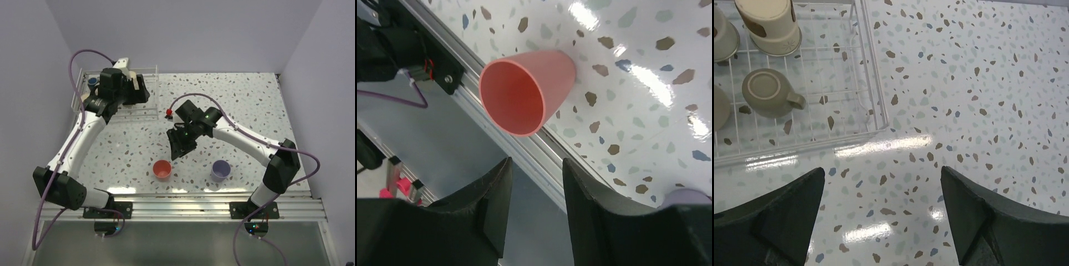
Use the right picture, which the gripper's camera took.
(1) Which one is closer to the lens, the olive handled cup at (x=766, y=91) or the spot at (x=839, y=228), in this image?
Solution: olive handled cup at (x=766, y=91)
(2) does the beige brown-spotted cup at (x=769, y=25) exceed 42 cm in distance from the camera
Solution: no
(3) Does the spot at (x=955, y=223) or the spot at (x=1000, y=104) sit farther from the camera?
Solution: spot at (x=1000, y=104)
(4) Estimate depth: the spot at (x=886, y=32). Report lengths in cm. Leave out the unit.
Solution: 46.9
